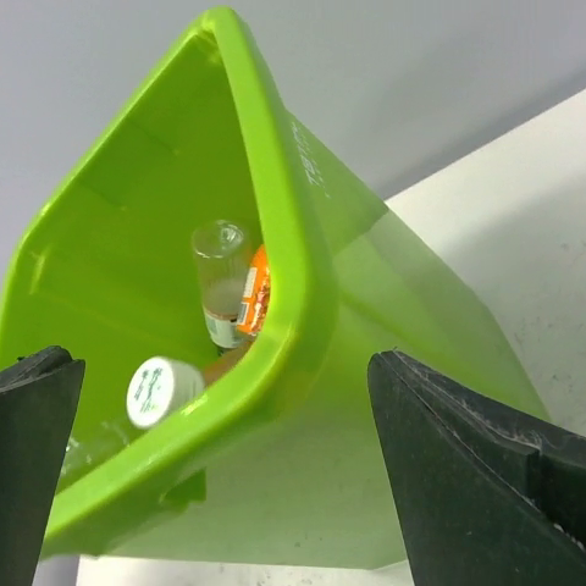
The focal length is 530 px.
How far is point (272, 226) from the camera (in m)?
0.203
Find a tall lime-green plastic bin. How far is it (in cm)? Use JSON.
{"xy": [249, 482], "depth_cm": 25.7}
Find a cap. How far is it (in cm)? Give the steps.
Location: (166, 383)
Edge pixels: (127, 409), (190, 365)
Size in the image = √((190 - 127)² + (409 - 365)²) = 77 px
True size ≈ 3.3 cm
Depth = focal length · true size / size in the image = 530 · 3.3 / 77 = 22.7 cm
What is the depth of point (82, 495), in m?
0.230
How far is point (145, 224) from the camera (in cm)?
47.2
